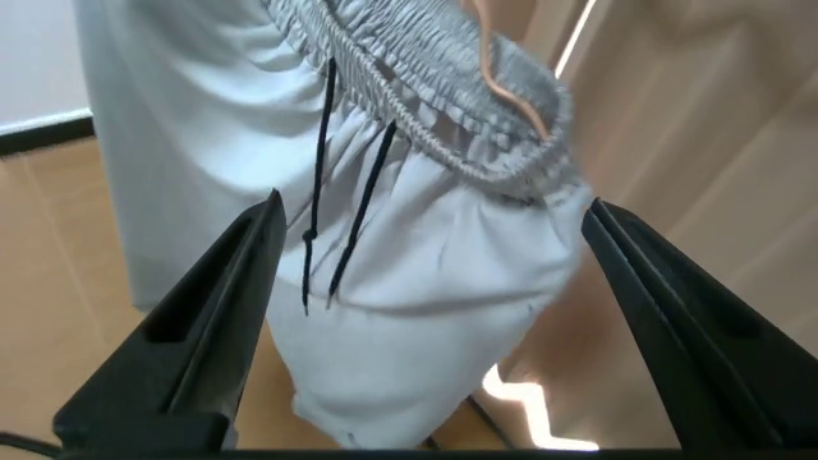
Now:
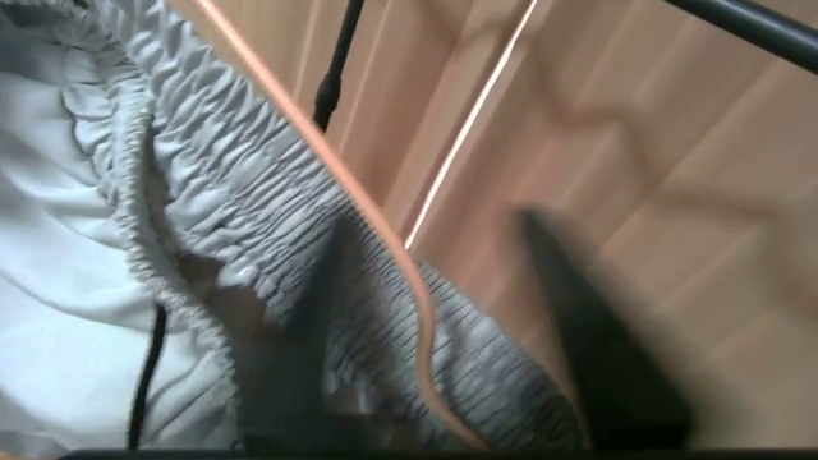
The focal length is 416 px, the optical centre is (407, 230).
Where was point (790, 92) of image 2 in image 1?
out of view
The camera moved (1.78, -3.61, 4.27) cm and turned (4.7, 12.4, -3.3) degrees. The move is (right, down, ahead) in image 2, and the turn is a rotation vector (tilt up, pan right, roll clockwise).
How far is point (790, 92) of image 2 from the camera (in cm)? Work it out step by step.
Match in image 1: out of view, so can't triangulate
Depth by eye ~ 38.8 cm
